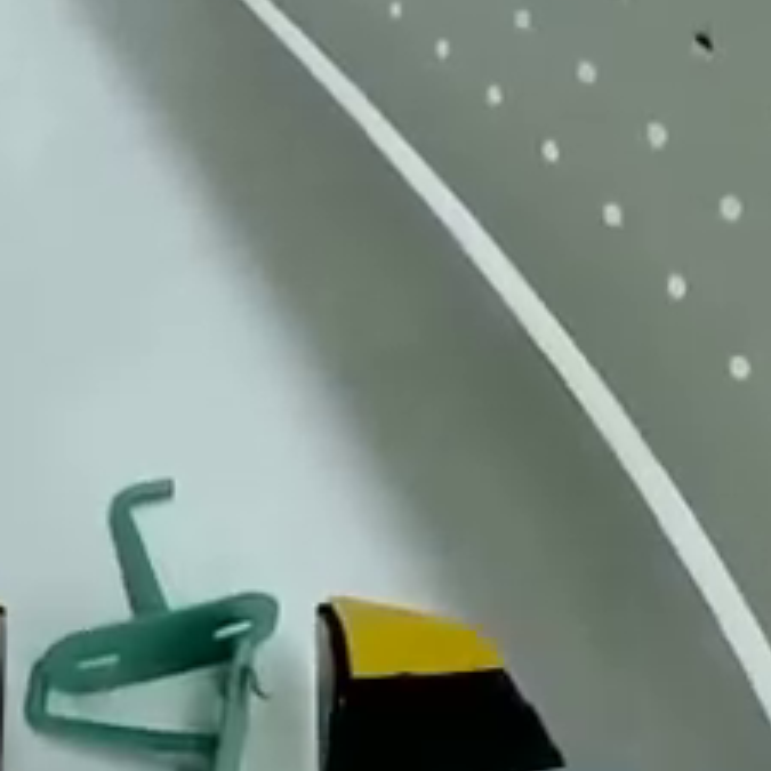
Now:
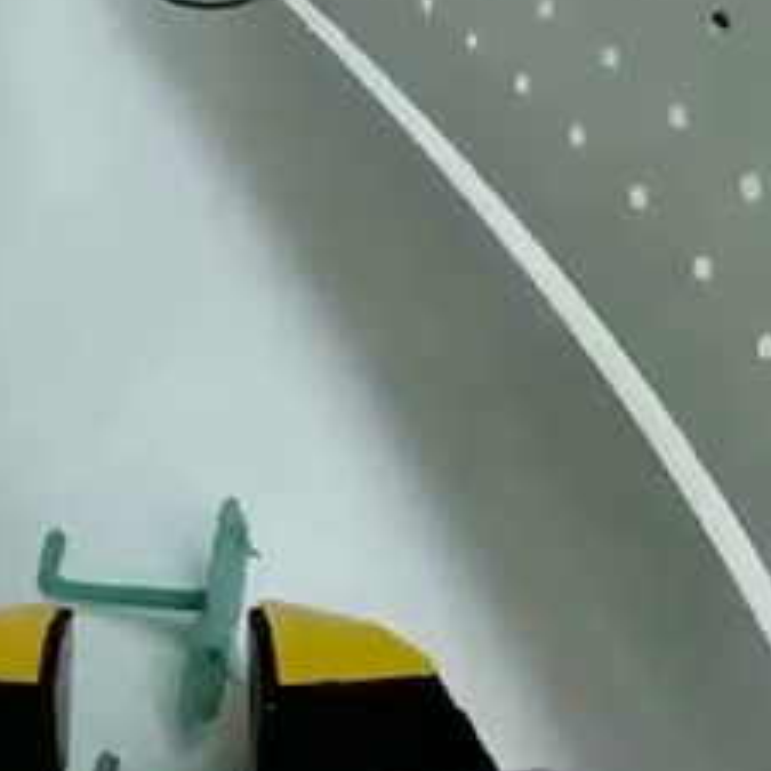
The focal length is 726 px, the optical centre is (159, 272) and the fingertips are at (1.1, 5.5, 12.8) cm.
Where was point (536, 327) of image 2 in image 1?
[491, 324]
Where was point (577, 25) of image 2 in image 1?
[553, 37]
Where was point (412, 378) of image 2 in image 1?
[366, 368]
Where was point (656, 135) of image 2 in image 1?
[631, 152]
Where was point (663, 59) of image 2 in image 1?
[640, 76]
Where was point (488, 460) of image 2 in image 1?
[442, 453]
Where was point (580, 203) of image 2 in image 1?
[550, 216]
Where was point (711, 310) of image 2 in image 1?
[682, 327]
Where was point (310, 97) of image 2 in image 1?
[252, 76]
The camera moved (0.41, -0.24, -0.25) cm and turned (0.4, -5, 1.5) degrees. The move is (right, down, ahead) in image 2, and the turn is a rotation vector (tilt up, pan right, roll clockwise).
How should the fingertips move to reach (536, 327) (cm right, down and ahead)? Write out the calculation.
In image 1: (491, 324)
Lens distortion: too large to triangulate
Estimated depth ≈ 18.8 cm
Right of the camera ≈ 10.8 cm
Down from the camera ≈ 1.6 cm
From the fingertips = (right, down, depth) - fingertips = (10.8, 1.6, 18.8) - (1.1, 5.5, 12.8) = (9.7, -3.9, 6.0) cm
Would the fingertips close on that exact spot? no
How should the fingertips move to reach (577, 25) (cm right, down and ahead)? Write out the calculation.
In image 1: (553, 37)
Lens distortion: too large to triangulate
Estimated depth ≈ 16.0 cm
Right of the camera ≈ 11.0 cm
Down from the camera ≈ -6.5 cm
From the fingertips = (right, down, depth) - fingertips = (11.0, -6.5, 16.0) - (1.1, 5.5, 12.8) = (9.9, -12.0, 3.2) cm
Would the fingertips close on that exact spot? no
